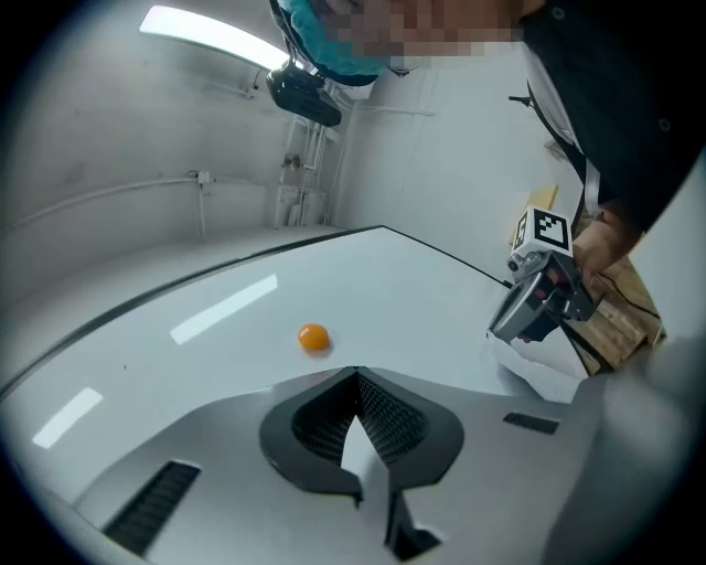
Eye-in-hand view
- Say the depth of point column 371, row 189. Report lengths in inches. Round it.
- About 82 in.
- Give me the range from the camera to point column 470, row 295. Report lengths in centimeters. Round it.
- Close to 34 cm.
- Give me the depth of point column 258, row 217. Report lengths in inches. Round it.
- Roughly 61 in.
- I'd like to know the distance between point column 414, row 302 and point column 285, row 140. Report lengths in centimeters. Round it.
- Just about 193 cm.
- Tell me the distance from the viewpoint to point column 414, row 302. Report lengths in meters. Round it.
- Depth: 0.26 m.
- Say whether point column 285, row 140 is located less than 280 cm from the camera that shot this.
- yes
